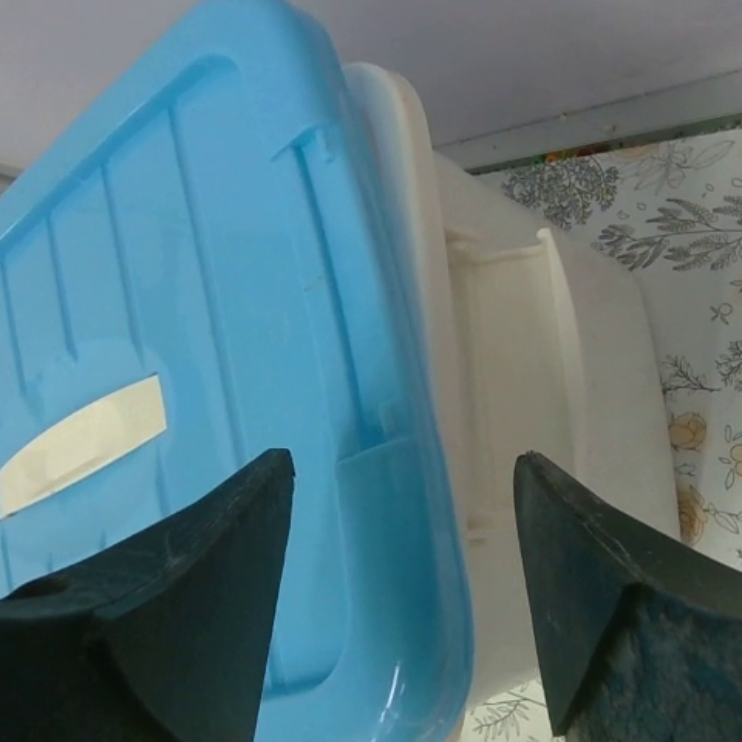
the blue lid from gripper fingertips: 92 mm
